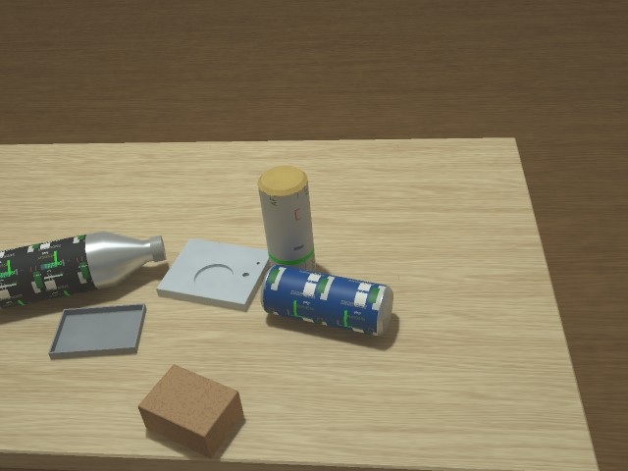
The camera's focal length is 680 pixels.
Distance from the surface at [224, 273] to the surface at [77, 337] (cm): 17.6
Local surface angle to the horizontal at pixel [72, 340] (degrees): 0
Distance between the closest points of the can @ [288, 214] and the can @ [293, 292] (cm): 0.6
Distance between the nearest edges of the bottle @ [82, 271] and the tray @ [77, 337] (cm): 1.7
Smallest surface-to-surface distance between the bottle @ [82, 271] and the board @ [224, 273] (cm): 1.0
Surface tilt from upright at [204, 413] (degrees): 90
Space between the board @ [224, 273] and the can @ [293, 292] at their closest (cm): 2.4
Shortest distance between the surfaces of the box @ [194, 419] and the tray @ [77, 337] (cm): 7.1
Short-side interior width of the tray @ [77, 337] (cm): 6.2
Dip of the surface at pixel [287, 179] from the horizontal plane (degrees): 0
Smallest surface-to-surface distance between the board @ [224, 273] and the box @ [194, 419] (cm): 11.3
